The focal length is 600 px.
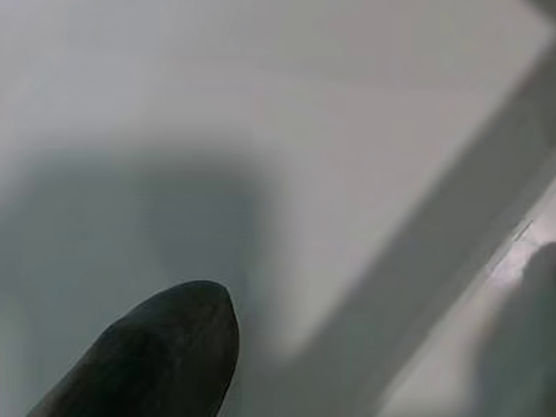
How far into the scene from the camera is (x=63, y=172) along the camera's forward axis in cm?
13.9

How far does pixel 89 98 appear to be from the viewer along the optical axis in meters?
0.145

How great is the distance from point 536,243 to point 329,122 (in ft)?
0.161

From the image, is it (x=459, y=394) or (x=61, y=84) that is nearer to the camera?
(x=459, y=394)

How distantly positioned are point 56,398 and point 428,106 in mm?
89

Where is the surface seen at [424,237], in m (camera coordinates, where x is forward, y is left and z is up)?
(0.113, -0.028, -0.006)

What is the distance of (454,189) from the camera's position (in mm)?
115

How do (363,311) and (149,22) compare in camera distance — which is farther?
(149,22)

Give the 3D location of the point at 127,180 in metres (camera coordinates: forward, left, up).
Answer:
(0.134, 0.032, 0.006)

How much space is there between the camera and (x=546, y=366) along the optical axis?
97 mm

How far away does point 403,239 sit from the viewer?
0.373ft

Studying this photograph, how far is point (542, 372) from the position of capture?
9.7 centimetres

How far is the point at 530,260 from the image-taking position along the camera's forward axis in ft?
0.343

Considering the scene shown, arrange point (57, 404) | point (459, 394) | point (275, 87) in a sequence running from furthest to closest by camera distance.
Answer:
point (275, 87)
point (459, 394)
point (57, 404)

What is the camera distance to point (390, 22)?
0.132 m

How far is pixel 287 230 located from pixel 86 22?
0.079m

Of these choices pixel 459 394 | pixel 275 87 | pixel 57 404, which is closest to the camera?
pixel 57 404

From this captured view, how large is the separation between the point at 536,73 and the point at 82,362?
3.99 inches

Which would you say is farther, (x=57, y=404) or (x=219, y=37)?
(x=219, y=37)

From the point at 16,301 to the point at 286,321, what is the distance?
5.8 centimetres

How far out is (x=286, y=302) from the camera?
4.50 inches

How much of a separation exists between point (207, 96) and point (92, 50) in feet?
0.114

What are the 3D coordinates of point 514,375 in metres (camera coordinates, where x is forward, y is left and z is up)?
(0.098, -0.041, -0.029)
